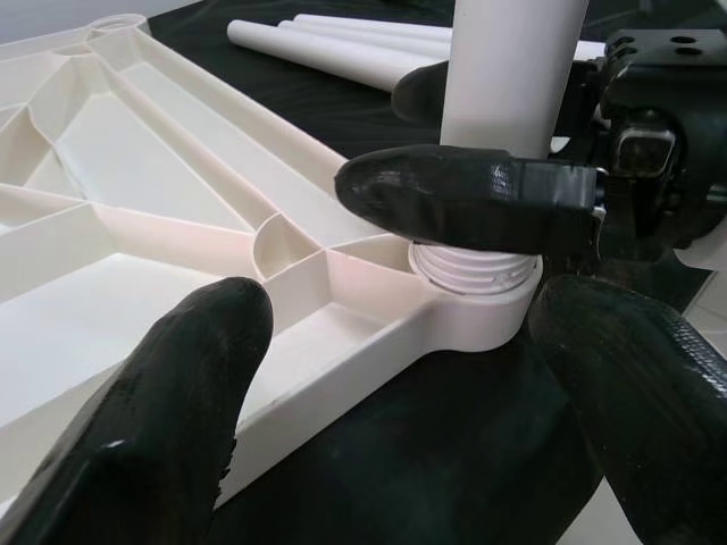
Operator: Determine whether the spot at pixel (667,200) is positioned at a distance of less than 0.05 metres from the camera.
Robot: nope
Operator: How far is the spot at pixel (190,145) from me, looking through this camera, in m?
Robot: about 0.276 metres
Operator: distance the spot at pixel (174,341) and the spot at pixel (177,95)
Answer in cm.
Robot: about 34.1 centimetres
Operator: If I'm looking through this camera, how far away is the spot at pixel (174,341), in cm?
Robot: about 6.9 centimetres
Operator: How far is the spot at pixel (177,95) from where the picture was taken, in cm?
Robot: about 35.2 centimetres
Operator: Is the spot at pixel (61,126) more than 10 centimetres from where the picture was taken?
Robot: yep
